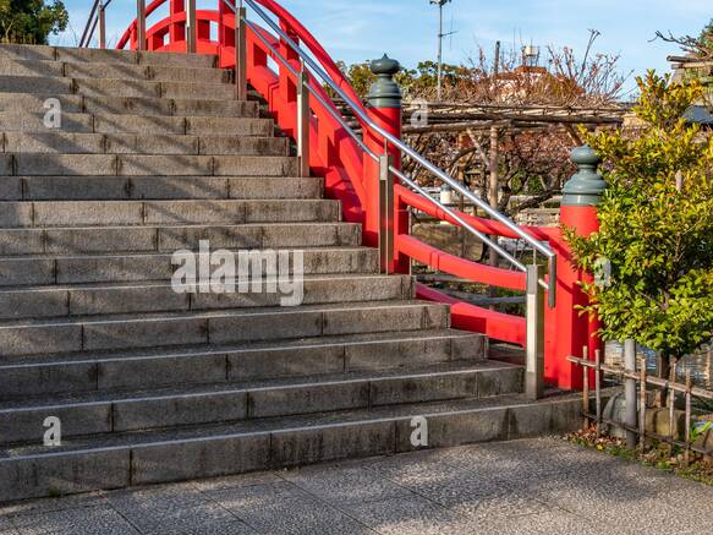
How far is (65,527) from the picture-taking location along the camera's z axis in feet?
15.8

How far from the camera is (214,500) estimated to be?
5356mm

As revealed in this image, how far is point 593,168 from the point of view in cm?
733

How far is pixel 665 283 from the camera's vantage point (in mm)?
6582

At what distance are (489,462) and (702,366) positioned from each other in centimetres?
399

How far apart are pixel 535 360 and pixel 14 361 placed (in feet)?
11.5

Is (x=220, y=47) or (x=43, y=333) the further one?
(x=220, y=47)

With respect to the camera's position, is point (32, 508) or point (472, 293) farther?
point (472, 293)

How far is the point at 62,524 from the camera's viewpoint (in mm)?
4859

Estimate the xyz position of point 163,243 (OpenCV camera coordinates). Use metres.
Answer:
(-1.52, -0.19, 7.76)

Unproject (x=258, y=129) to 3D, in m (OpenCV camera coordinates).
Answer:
(-0.96, -1.34, 9.77)

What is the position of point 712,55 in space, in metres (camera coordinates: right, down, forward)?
(3.29, -1.96, 9.97)

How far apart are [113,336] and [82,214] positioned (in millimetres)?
1525

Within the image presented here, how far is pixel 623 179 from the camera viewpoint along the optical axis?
22.6ft

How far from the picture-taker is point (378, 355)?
7.20 metres

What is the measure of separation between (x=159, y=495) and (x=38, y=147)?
13.4 ft

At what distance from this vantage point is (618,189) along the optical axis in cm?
686

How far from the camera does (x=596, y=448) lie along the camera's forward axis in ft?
21.9

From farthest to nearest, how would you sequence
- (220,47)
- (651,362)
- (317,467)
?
(220,47)
(651,362)
(317,467)

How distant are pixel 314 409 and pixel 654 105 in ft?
9.68

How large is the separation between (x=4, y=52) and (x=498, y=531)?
7.22 m

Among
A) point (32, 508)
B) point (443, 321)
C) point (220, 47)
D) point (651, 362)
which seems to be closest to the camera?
point (32, 508)

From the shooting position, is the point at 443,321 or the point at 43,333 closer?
the point at 43,333
